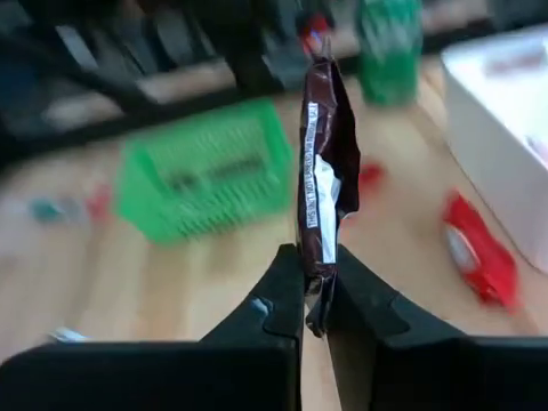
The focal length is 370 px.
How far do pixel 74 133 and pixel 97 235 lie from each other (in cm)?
22.7

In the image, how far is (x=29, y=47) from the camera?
1.418 ft

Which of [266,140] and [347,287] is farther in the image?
[266,140]

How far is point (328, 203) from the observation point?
0.296ft

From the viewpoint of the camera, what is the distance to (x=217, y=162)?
0.395m

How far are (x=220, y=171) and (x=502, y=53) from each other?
0.281m

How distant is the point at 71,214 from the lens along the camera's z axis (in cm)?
40.6

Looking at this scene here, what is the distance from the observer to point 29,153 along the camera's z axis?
0.519 m

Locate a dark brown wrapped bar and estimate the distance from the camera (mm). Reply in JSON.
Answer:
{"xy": [325, 184], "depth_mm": 92}

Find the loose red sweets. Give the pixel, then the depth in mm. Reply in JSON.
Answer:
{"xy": [474, 262], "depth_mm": 232}

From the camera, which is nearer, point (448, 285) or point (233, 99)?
point (448, 285)

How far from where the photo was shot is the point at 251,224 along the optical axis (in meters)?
0.332

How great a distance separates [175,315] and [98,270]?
0.336 ft

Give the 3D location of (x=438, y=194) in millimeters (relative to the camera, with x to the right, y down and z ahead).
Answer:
(138, -9, 306)

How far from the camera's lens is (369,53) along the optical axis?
0.379m

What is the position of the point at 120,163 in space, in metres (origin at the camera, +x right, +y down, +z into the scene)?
(-0.191, -0.052, 0.466)

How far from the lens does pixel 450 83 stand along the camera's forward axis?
296 millimetres

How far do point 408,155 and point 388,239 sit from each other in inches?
4.25

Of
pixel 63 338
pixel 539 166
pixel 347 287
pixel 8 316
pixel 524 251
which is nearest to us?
pixel 347 287
